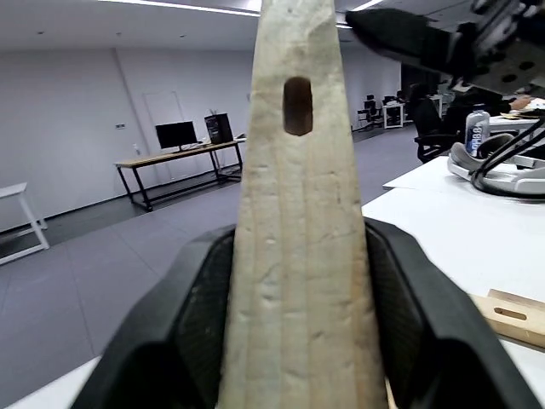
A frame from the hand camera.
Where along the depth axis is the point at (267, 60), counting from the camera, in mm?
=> 90 mm
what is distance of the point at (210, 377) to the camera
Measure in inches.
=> 2.4 in
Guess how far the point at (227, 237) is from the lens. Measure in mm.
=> 75 mm
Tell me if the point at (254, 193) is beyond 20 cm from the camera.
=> no
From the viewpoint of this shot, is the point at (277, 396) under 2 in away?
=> no
